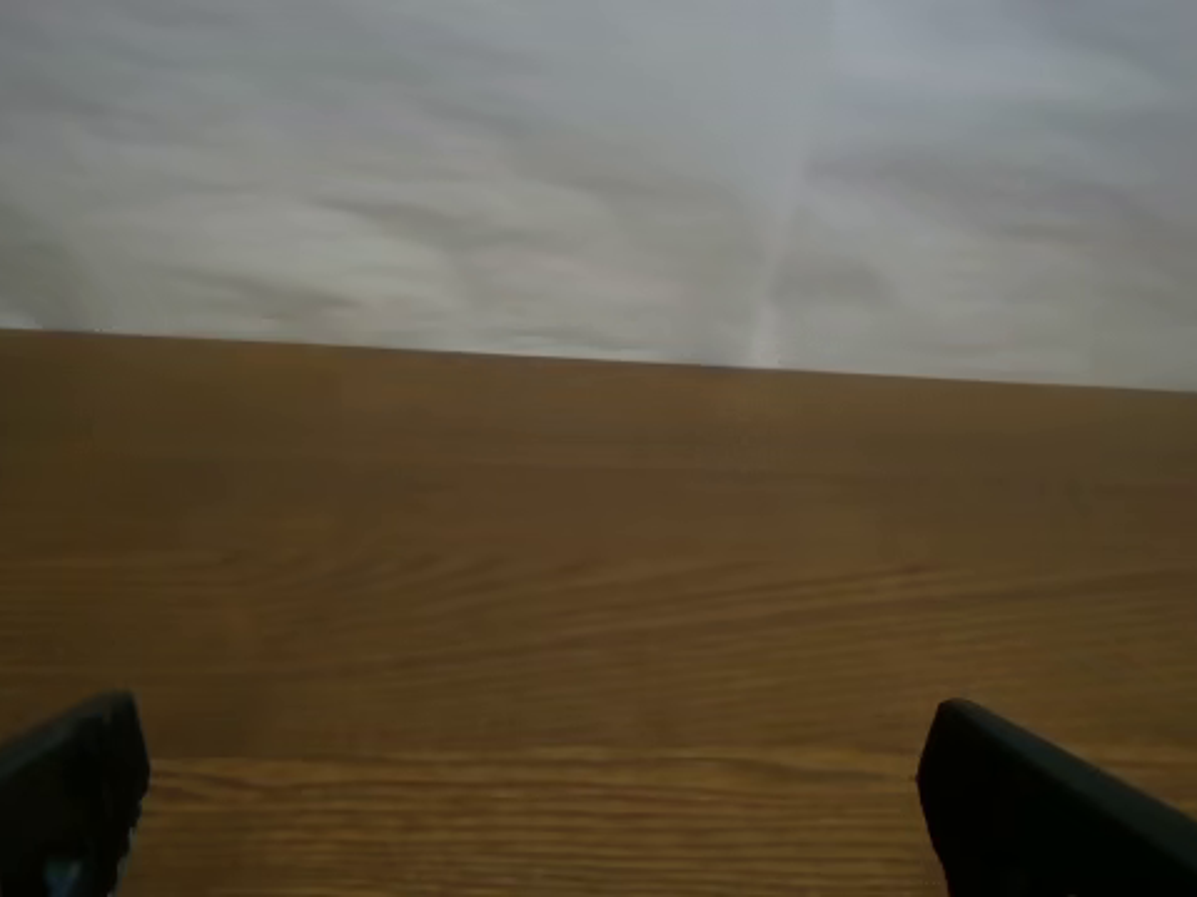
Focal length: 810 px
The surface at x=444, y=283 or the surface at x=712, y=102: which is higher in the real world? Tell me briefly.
It's the surface at x=712, y=102.
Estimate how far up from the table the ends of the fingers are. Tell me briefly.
I'd estimate 0.175 metres.
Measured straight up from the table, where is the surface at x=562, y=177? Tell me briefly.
It's 0.138 metres up.
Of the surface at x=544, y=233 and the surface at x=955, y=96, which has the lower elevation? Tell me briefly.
It's the surface at x=544, y=233.
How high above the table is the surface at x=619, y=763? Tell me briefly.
It's 0.000 metres up.
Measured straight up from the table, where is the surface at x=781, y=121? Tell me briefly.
Its height is 0.190 metres.
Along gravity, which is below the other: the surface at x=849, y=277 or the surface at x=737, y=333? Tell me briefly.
The surface at x=737, y=333 is lower.
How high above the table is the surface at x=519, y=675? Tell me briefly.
Its height is 0.000 metres.
